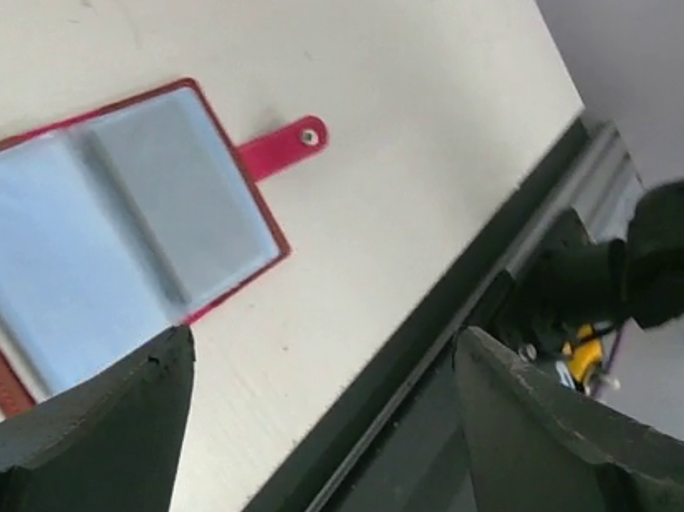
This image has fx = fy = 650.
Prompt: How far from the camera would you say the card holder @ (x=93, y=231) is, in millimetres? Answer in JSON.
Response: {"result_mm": 264}

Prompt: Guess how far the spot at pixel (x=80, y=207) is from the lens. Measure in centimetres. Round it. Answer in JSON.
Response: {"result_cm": 26}

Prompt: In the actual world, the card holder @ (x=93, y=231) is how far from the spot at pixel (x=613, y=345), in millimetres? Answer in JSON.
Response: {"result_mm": 486}

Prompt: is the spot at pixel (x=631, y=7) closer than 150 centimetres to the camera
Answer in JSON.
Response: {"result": true}

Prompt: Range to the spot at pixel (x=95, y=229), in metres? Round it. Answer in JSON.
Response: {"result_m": 0.26}

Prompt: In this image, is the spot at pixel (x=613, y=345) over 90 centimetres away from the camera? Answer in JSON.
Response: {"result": false}

